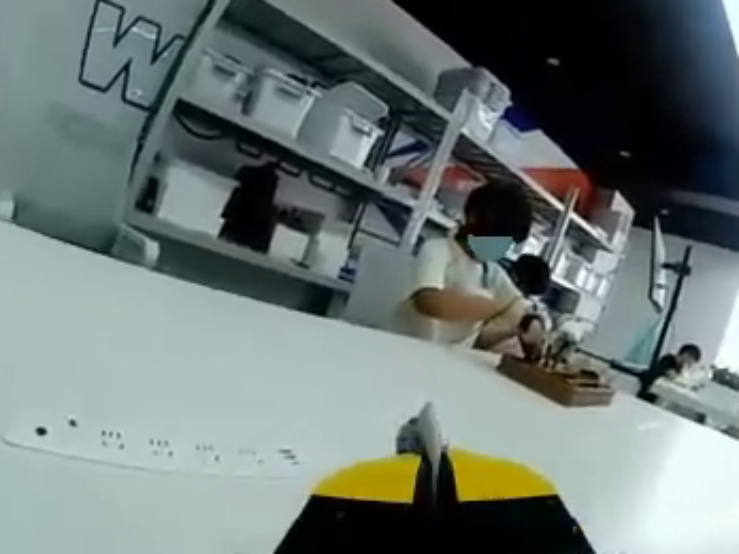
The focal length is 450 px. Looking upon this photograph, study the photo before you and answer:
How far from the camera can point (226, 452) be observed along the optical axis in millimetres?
360

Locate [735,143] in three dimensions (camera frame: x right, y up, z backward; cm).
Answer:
(312.7, 112.9, -279.9)

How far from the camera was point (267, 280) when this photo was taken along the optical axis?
284.4 centimetres

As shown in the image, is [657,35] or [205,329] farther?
[657,35]

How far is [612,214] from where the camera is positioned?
442.5 cm

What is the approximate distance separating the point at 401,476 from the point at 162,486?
0.862ft

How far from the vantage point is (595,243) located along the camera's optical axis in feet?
13.68

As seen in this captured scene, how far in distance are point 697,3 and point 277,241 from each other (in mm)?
2797

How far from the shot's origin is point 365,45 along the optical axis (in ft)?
8.98

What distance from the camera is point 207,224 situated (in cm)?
215.0

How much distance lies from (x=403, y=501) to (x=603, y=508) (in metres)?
0.54

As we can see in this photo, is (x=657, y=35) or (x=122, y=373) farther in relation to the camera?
(x=657, y=35)

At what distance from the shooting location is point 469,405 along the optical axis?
2.596 ft

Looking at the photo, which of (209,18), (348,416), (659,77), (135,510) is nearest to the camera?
(135,510)

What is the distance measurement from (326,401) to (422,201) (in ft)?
6.50

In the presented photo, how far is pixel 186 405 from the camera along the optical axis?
40.9cm

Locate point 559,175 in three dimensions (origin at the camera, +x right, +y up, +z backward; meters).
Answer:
(1.980, 1.062, -4.350)
